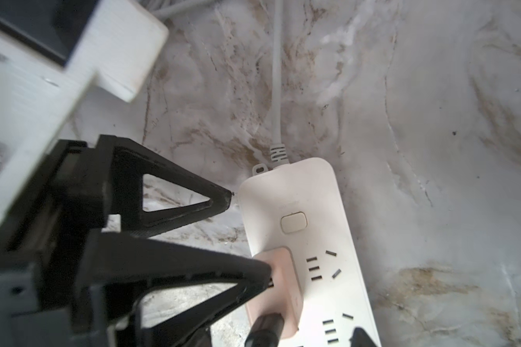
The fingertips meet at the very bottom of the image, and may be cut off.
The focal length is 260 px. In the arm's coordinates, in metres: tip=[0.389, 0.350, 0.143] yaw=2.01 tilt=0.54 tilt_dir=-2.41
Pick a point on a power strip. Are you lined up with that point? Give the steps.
Power strip: pixel (297, 188)
Spot straight below the gripper: (307, 269)
Gap right in the picture: about -0.004 m
Gap up in the picture: about 0.059 m
Picture right, in the arm's axes = (cos(yaw), sin(yaw)) = (cos(2.01), sin(2.01)) = (-0.425, 0.905)
Picture up, in the arm's axes = (-sin(yaw), cos(yaw)) = (-0.905, -0.425)
Move = gap right * picture right + gap up * picture up = -0.004 * (-0.425, 0.905) + 0.059 * (-0.905, -0.425) = (-0.052, -0.029) m
Target = tip + move = (0.389, 0.350) + (-0.052, -0.029) = (0.337, 0.321) m
Distance to move = sqrt((-0.052)^2 + (-0.029)^2) = 0.060 m
Lined up (within 0.02 m)? 0.060 >= 0.02, so no
